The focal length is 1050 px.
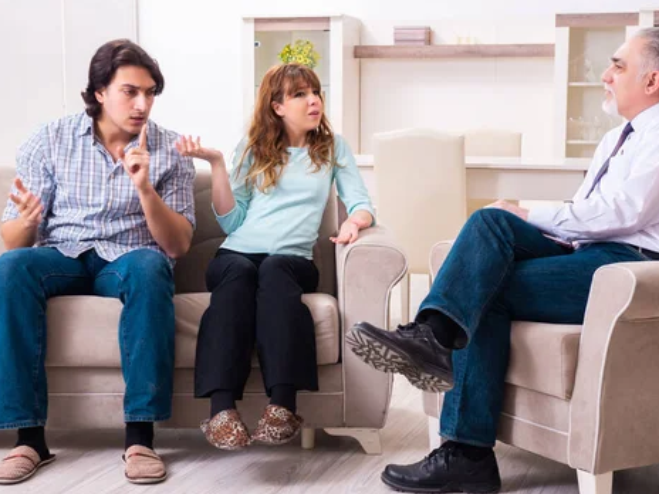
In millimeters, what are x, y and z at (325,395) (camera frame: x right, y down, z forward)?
(-9, 360, 2545)

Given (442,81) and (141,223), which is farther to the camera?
(442,81)

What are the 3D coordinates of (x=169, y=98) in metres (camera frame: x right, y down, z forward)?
(-1.09, -1.01, 7.17)

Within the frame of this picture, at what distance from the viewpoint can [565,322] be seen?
223 cm

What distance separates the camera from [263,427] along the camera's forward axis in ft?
7.59

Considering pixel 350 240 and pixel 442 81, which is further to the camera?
pixel 442 81

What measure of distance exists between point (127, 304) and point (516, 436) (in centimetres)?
94

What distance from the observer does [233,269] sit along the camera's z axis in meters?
2.55

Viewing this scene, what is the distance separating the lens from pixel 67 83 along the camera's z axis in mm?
6124

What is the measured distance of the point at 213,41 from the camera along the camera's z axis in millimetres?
7047

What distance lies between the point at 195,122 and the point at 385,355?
524 cm

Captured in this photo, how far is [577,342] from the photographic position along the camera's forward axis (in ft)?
6.96

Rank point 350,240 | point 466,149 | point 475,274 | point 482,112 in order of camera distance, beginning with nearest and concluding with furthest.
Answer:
1. point 475,274
2. point 350,240
3. point 466,149
4. point 482,112

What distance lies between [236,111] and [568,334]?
514cm

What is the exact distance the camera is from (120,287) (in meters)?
2.51

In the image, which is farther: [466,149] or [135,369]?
[466,149]

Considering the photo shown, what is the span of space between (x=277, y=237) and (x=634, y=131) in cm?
94

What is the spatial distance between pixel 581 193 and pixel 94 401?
1.27 metres

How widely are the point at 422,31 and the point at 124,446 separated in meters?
4.33

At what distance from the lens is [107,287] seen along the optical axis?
255cm

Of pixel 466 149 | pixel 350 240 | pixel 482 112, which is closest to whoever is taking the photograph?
pixel 350 240

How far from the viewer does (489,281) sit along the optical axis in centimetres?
220

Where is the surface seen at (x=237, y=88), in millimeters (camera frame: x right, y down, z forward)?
(-614, -1061, 7037)
